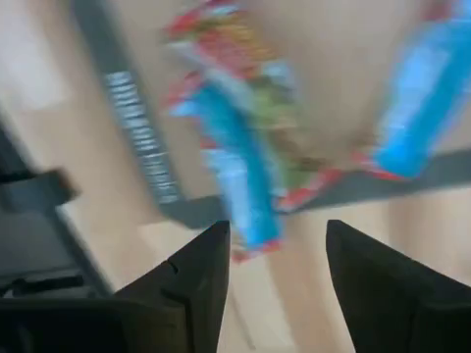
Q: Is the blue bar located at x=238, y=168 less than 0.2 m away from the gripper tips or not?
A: yes
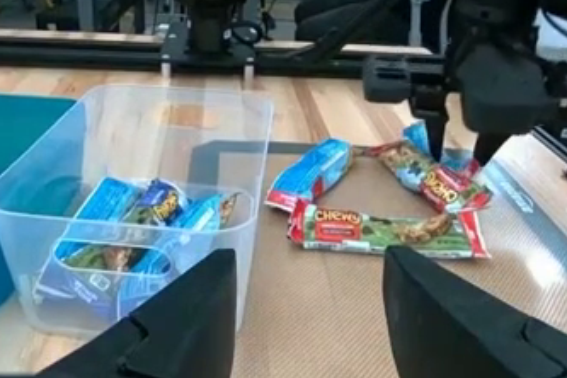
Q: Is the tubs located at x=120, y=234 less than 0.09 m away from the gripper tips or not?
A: no
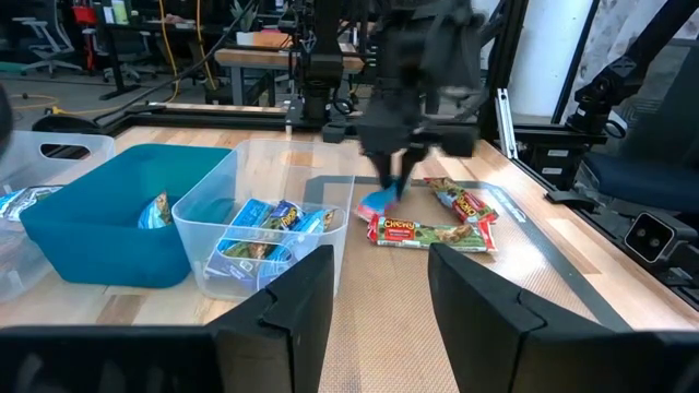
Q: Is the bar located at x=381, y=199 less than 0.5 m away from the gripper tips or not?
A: yes
